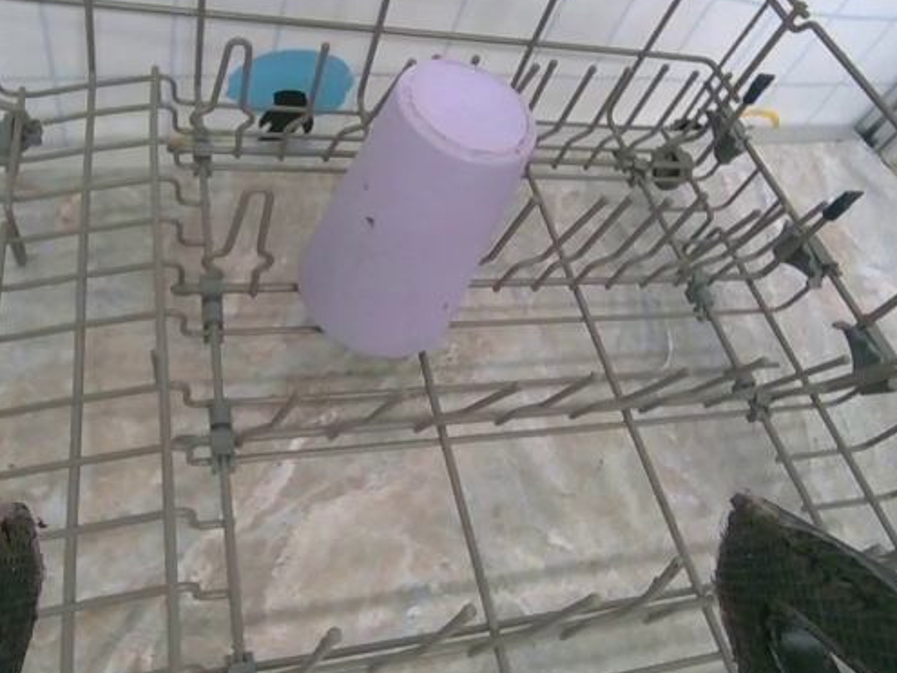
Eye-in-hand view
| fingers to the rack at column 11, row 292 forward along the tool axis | 27.2 cm |
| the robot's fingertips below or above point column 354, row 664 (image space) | Above |
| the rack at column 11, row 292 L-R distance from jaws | Left by 19.9 cm |
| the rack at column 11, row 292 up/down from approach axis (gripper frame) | Down by 10.3 cm |
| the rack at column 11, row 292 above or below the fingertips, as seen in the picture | Above |
